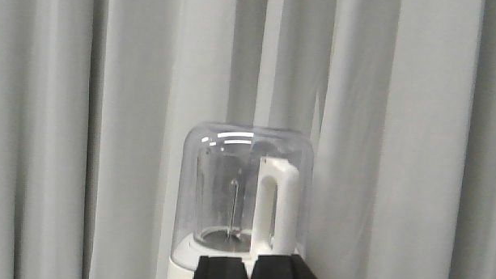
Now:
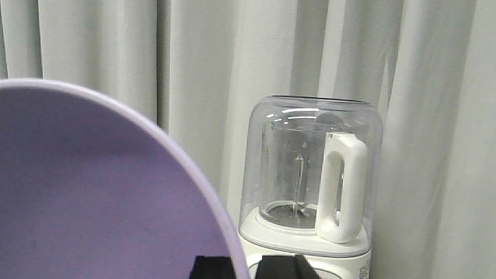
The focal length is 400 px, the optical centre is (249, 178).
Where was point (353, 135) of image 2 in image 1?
[287, 160]
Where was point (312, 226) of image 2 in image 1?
[247, 250]
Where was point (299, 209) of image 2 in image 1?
[234, 234]
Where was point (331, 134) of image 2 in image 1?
[265, 159]
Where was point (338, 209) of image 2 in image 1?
[272, 233]
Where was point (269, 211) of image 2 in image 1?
[204, 237]
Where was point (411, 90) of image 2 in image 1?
[339, 122]
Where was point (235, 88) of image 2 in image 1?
[171, 115]
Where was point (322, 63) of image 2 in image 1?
[257, 94]
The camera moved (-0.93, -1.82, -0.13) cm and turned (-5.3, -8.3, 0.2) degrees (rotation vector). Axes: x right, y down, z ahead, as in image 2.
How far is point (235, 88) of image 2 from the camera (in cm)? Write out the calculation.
In image 1: (171, 115)
Lens distortion: small
With the camera's turn undone = (171, 115) rotated by (5.3, 8.3, -0.2) degrees = (229, 78)
Disparity in y = 78 - 88 = -10 px
Pixels from centre = 78 - 178 = -100 px
Depth = (focal length * move down - pixels from centre * move ahead) / disparity = (400 * (-1.82) - (-100) * (-0.13)) / (-10) = (-728 - 13) / (-10) = -741 / (-10) = 74.1 cm
